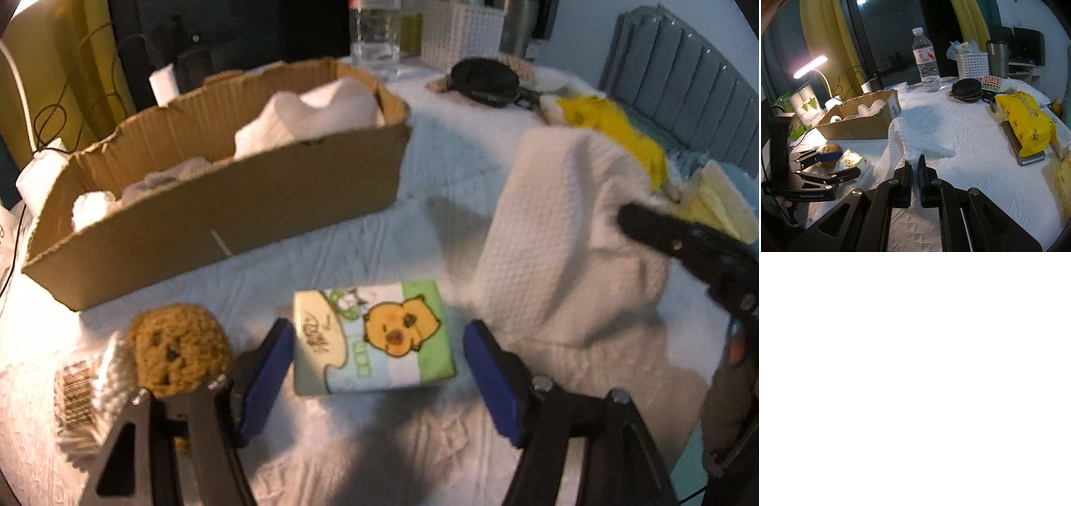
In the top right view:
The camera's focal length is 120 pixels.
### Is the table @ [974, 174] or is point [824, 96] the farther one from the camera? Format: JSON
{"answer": "point [824, 96]"}

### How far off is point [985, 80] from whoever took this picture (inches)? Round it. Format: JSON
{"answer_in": 11}

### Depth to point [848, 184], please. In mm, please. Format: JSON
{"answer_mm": 177}

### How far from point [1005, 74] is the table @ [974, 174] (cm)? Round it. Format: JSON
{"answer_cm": 39}

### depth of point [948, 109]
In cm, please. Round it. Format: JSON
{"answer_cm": 28}

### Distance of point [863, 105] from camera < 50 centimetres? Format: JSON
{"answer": true}

